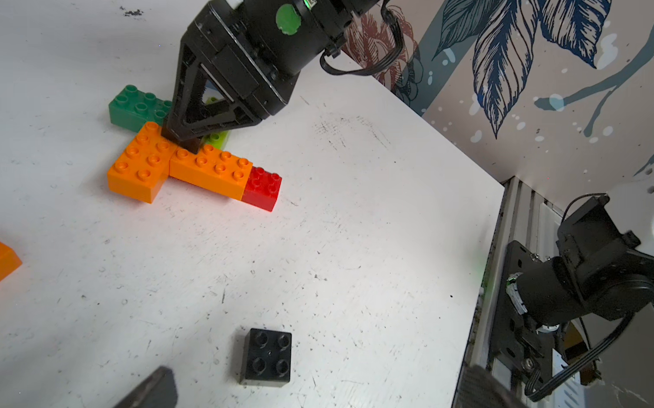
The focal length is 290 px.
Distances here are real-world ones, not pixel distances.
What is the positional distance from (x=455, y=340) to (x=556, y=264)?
146 mm

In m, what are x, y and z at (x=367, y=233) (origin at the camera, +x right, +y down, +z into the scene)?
(0.046, 0.033, 0.340)

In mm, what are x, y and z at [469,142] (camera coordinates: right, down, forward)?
(296, -120, 626)

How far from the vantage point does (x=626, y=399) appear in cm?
35.6

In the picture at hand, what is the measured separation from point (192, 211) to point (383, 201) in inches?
9.15

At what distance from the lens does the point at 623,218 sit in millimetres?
271

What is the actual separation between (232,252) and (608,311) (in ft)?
1.204

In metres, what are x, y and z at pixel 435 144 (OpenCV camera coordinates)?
(0.196, -0.100, 0.545)

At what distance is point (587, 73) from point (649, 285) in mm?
356

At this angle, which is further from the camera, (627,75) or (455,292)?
(627,75)

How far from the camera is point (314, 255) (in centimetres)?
29.0

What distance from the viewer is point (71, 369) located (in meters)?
0.168

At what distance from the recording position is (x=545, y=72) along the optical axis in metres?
0.506

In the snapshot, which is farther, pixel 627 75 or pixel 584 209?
pixel 627 75

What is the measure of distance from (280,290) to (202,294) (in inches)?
2.50

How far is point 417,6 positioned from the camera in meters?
0.561

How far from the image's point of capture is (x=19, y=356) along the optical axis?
0.162m

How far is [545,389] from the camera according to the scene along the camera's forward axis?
286 mm

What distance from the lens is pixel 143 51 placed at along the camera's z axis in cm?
35.8

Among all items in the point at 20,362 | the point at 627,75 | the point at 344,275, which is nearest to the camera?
the point at 20,362

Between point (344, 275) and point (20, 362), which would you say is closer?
point (20, 362)

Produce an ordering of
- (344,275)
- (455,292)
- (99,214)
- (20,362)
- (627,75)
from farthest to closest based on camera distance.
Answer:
1. (627,75)
2. (455,292)
3. (344,275)
4. (99,214)
5. (20,362)

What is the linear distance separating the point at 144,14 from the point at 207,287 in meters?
0.385
